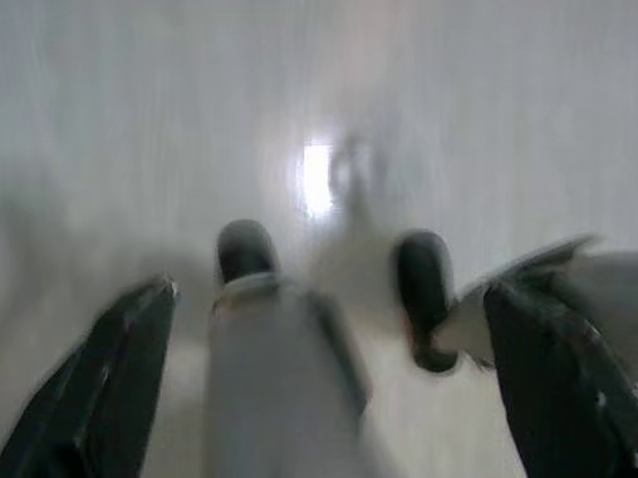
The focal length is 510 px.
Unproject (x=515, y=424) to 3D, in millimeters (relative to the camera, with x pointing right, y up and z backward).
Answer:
(38, -36, -101)

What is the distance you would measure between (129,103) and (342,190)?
277 millimetres

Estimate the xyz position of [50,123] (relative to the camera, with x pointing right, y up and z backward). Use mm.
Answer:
(-320, 138, -596)

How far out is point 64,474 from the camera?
6.6cm

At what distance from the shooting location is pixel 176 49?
1.961ft

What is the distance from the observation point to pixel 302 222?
0.633 m

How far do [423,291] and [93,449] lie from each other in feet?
1.953

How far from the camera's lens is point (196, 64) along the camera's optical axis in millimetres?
596

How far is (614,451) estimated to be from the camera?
7.0 centimetres

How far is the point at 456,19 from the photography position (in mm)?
649

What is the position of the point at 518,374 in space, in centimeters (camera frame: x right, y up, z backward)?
(3.8, -2.6, -9.8)

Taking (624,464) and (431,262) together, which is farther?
(431,262)

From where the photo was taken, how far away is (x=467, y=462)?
68.9 centimetres

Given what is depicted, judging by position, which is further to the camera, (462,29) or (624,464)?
(462,29)

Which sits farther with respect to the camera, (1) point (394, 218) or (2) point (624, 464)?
(1) point (394, 218)

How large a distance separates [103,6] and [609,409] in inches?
26.72

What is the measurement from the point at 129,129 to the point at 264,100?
0.543 feet

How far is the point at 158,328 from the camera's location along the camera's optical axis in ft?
0.330

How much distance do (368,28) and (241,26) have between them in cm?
15.4

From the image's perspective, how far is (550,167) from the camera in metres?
0.681

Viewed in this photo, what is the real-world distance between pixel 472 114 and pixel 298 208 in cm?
25.3
